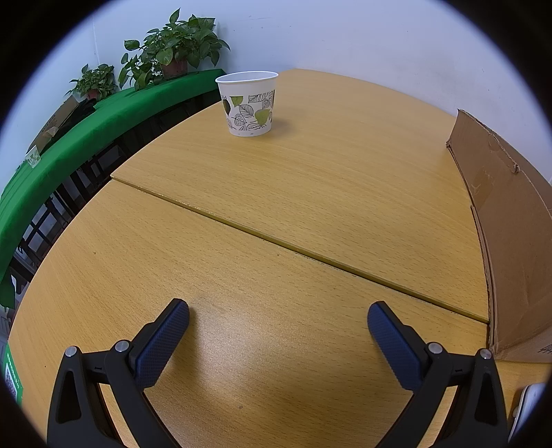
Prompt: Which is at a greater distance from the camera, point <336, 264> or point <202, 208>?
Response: Point <202, 208>

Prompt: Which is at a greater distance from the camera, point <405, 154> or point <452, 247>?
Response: Point <405, 154>

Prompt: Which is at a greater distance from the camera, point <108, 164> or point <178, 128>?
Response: Point <108, 164>

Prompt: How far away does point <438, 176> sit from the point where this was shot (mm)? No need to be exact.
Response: 191 mm

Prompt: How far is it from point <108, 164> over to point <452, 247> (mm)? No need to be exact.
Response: 1042 mm

